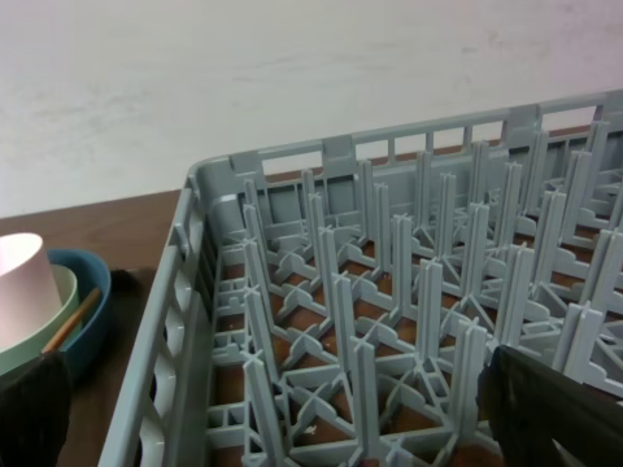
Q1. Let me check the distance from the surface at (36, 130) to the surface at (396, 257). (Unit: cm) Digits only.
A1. 52.5

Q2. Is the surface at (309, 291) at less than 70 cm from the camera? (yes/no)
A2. Yes.

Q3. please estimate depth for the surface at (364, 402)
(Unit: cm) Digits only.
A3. 22.8

